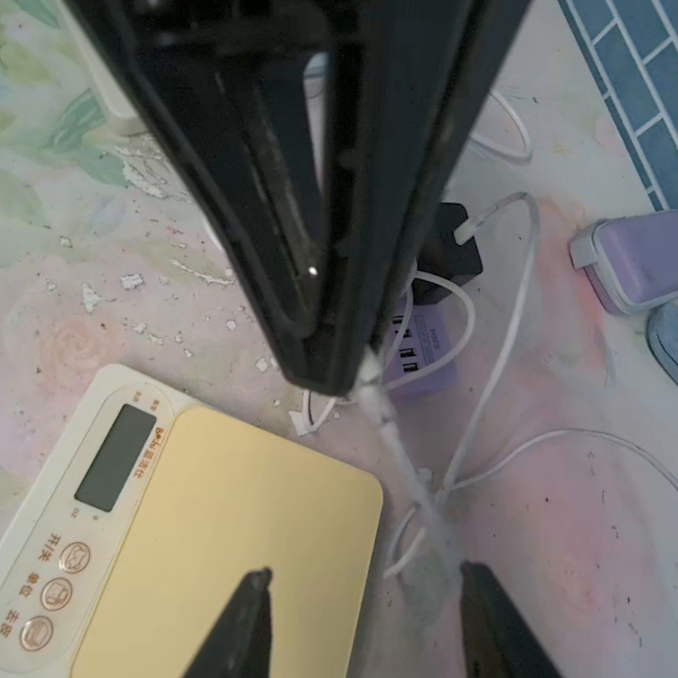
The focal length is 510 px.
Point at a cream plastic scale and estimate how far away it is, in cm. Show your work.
Position in the image: (172, 499)
Edge pixels: (18, 512), (358, 613)
Size in pixels = √((358 - 18)² + (613 - 512)²) = 355 px
True size ≈ 17.5 cm
Depth = focal length · true size / size in pixels = 510 · 17.5 / 355 = 25.1 cm
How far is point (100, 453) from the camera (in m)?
0.260
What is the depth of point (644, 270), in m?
0.464
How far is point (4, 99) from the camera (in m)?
0.320
